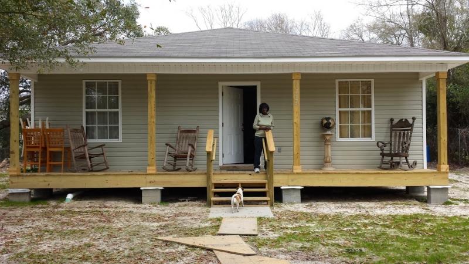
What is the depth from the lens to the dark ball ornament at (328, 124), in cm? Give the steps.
Edge pixels: (320, 123), (335, 123)
Actual size parallel to the image plane ≈ 32.3 cm
Size in the image = 335 - 320 = 15 px
Focal length ≈ 430 px
Depth = focal length · actual size / size in the image = 430 · 32.3 / 15 = 925.9 cm
